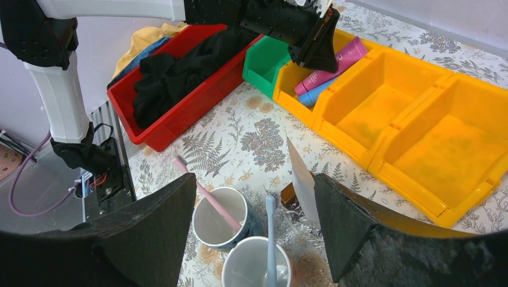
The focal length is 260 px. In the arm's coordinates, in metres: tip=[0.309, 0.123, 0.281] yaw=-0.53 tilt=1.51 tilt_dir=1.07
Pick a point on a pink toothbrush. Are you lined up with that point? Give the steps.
Pink toothbrush: at (233, 223)
Going straight down, the gripper lands at: (327, 268)
Gap right in the image ≈ -0.116 m
Gap up in the image ≈ 0.056 m
Image right, in the arm's axes = (cos(yaw), sin(yaw)) = (cos(-0.53), sin(-0.53)) = (0.863, -0.506)
Image up, in the arm's axes = (-sin(yaw), cos(yaw)) = (0.506, 0.863)
Move = gap right × image right + gap up × image up = -0.116 × (0.863, -0.506) + 0.056 × (0.506, 0.863) = (-0.072, 0.107) m
Target = tip + move = (0.309, 0.123) + (-0.072, 0.107) = (0.237, 0.230) m
Length of the move = √((-0.072)² + 0.107²) = 0.129 m
Lined up (within 0.02 m)? 0.129 ≥ 0.02, so no
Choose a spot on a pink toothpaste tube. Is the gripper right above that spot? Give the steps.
Pink toothpaste tube: at (351, 53)
Going straight down, the gripper lands at: (327, 268)
Gap right in the image ≈ 0.108 m
Gap up in the image ≈ 0.333 m
Image right, in the arm's axes = (cos(yaw), sin(yaw)) = (cos(-0.53), sin(-0.53)) = (0.863, -0.506)
Image up, in the arm's axes = (-sin(yaw), cos(yaw)) = (0.506, 0.863)
Move = gap right × image right + gap up × image up = 0.108 × (0.863, -0.506) + 0.333 × (0.506, 0.863) = (0.262, 0.233) m
Target = tip + move = (0.309, 0.123) + (0.262, 0.233) = (0.571, 0.356) m
Length of the move = √(0.262² + 0.233²) = 0.351 m
Lined up (within 0.02 m)? 0.351 ≥ 0.02, so no
